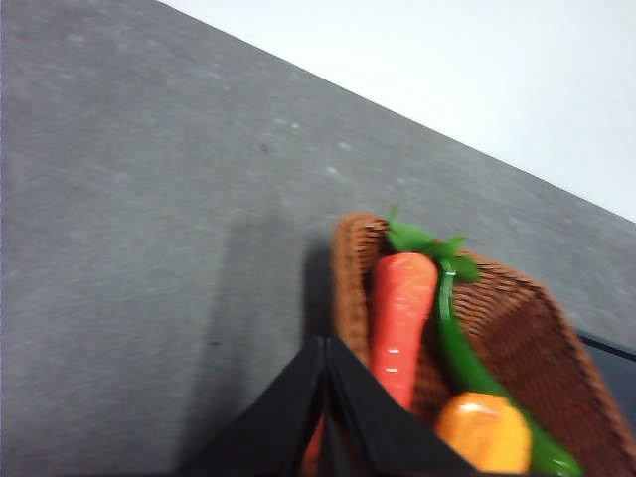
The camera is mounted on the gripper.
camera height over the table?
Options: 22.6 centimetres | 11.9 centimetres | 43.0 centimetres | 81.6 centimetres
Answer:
22.6 centimetres
